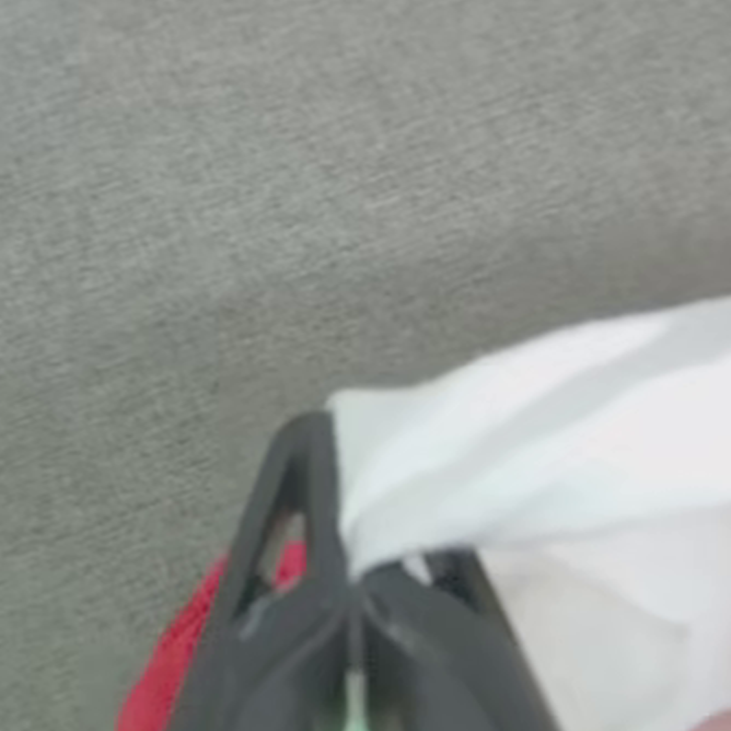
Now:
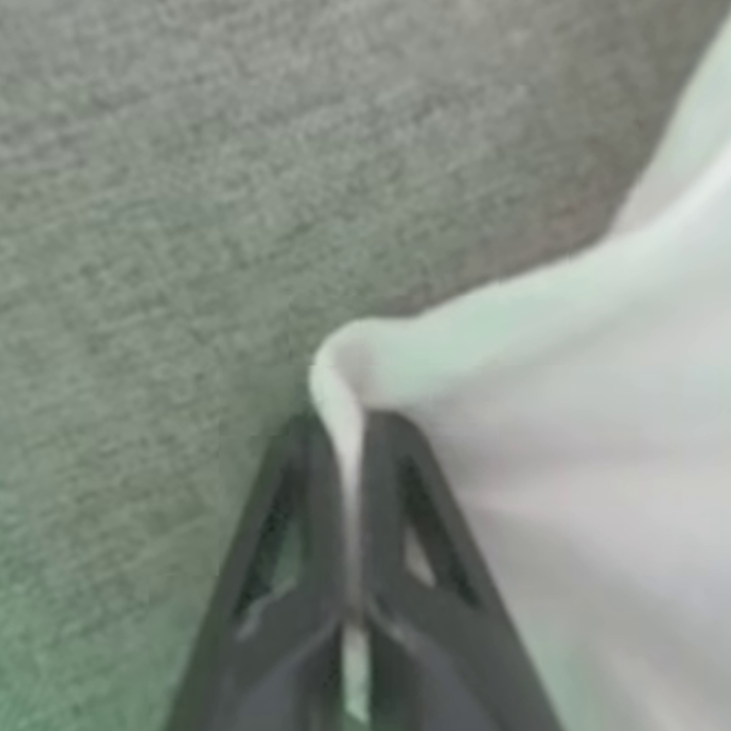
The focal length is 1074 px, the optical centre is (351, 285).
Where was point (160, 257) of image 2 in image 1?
[167, 578]
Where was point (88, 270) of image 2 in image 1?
[132, 586]
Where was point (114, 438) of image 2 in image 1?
[141, 670]
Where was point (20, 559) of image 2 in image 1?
out of view
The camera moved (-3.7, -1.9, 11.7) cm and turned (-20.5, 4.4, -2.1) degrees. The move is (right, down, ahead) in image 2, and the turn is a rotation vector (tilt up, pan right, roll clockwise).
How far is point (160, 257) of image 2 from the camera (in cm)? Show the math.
In image 1: (167, 578)
Lens distortion: small
Without the rotation = (167, 578) rotated by (20.5, -4.4, 2.1) degrees = (83, 180)
Parallax in x = 83 - 160 = -77 px
Pixels from centre = 83 - 351 = -268 px
Depth = (focal length * move right - pixels from centre * move ahead) / parallax = (1074 * (-3.7) - (-268) * 11.7) / (-77) = (-3973.8 - (-3135.6)) / (-77) = -838.2 / (-77) = 10.9 cm
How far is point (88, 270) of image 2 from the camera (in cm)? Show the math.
In image 1: (132, 586)
Lens distortion: small
Without the rotation = (132, 586) rotated by (20.5, -4.4, 2.1) degrees = (49, 186)
Parallax in y = 186 - 270 = -84 px
Pixels from centre = 186 - 285 = -99 px
Depth = (focal length * move down - pixels from centre * move ahead) / parallax = (1074 * (-1.9) - (-99) * 11.7) / (-84) = (-2040.6 - (-1158.3)) / (-84) = -882.3 / (-84) = 10.5 cm
